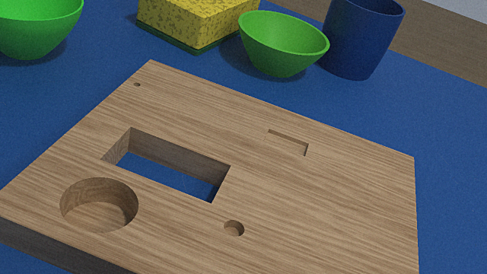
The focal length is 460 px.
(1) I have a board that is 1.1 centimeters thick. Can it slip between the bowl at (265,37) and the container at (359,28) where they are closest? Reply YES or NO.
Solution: NO
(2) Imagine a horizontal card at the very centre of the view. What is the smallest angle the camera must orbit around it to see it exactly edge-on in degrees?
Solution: 35
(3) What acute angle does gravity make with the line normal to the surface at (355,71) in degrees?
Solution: 82
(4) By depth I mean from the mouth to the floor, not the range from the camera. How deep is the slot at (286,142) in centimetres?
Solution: 0.3
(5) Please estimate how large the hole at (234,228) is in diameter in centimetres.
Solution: 1.1
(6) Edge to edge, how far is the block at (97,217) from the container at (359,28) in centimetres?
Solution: 12.7
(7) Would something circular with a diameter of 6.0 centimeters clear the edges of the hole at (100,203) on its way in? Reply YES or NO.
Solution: NO
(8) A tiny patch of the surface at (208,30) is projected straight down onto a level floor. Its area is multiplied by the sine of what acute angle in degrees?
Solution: 0
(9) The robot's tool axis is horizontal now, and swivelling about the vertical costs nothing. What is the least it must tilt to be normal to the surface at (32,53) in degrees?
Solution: 38
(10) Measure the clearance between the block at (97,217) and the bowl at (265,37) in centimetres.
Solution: 6.3
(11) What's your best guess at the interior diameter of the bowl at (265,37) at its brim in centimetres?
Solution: 8.2
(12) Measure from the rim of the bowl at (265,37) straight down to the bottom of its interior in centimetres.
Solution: 3.3
